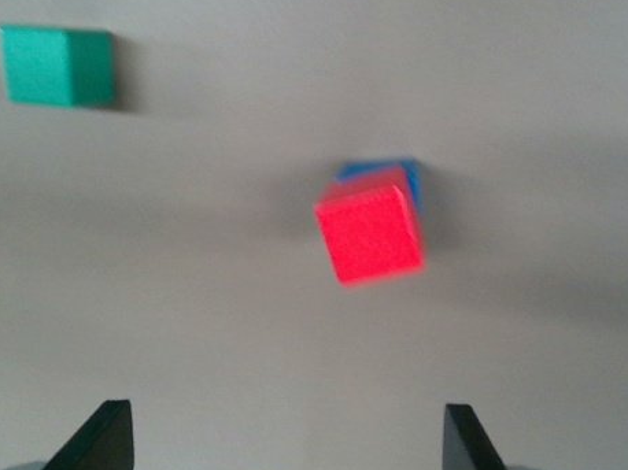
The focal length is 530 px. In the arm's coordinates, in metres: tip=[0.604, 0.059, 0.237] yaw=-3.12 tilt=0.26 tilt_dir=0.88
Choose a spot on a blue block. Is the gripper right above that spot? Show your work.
Blue block: pixel (354, 167)
Spot straight below the gripper: (350, 250)
Offset right in the image ≈ -0.007 m
Offset up in the image ≈ 0.030 m
Image right, in the arm's axes = (cos(yaw), sin(yaw)) = (cos(-3.12), sin(-3.12)) = (-1.000, -0.022)
Image up, in the arm's axes = (-sin(yaw), cos(yaw)) = (0.022, -1.000)
Move = offset right * image right + offset up * image up = -0.007 * (-1.000, -0.022) + 0.030 * (0.022, -1.000) = (0.008, -0.030) m
Goal = tip + move = (0.604, 0.059) + (0.008, -0.030) = (0.612, 0.029) m
Distance to move = sqrt(0.008^2 + (-0.030)^2) = 0.031 m
Lined up (within 0.02 m)? 0.031 >= 0.02, so no
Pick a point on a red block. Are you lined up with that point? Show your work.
Red block: pixel (366, 214)
Spot straight below the gripper: (350, 250)
Offset right in the image ≈ 0.008 m
Offset up in the image ≈ 0.022 m
Image right, in the arm's axes = (cos(yaw), sin(yaw)) = (cos(-3.12), sin(-3.12)) = (-1.000, -0.022)
Image up, in the arm's axes = (-sin(yaw), cos(yaw)) = (0.022, -1.000)
Move = offset right * image right + offset up * image up = 0.008 * (-1.000, -0.022) + 0.022 * (0.022, -1.000) = (-0.008, -0.022) m
Goal = tip + move = (0.604, 0.059) + (-0.008, -0.022) = (0.596, 0.037) m
Distance to move = sqrt((-0.008)^2 + (-0.022)^2) = 0.023 m
Lined up (within 0.02 m)? 0.023 >= 0.02, so no
